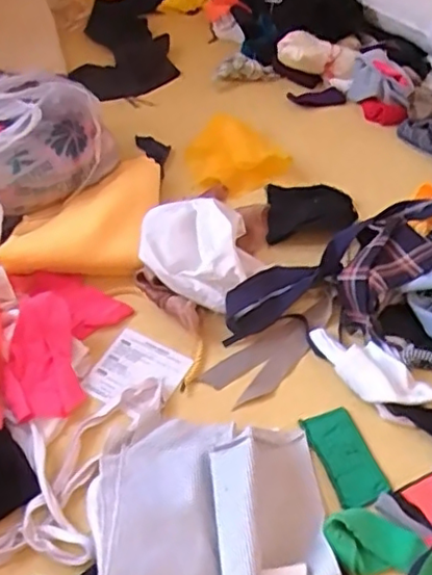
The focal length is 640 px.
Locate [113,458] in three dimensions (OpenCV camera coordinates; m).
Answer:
(-0.099, 0.166, 0.640)

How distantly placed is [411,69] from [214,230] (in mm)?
570

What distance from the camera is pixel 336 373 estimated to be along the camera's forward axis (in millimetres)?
705

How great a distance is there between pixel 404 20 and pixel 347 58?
165 mm

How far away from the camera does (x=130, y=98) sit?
1.151 m

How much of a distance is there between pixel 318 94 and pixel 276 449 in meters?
0.683

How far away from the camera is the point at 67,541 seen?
0.596 meters

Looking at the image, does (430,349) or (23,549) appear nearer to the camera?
(23,549)

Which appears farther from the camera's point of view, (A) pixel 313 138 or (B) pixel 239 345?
(A) pixel 313 138

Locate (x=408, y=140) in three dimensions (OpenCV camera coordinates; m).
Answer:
(0.305, -0.233, 0.996)

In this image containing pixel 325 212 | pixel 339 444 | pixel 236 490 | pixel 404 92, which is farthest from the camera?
pixel 404 92

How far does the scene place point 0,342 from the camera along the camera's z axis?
71.6 cm

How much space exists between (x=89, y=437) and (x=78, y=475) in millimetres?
41

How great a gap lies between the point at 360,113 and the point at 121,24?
22.97 inches

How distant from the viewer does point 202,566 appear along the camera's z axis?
562 millimetres

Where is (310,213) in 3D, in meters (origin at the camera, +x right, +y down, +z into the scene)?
(0.130, -0.102, 0.872)

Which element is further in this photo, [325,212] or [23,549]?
[325,212]

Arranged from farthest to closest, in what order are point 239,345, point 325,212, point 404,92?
point 404,92 → point 325,212 → point 239,345

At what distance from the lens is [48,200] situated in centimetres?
87.2

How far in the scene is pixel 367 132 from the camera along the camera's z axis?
41.04 inches

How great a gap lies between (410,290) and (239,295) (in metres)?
0.194

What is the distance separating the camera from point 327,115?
3.596ft

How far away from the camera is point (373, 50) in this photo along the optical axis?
1.064 m
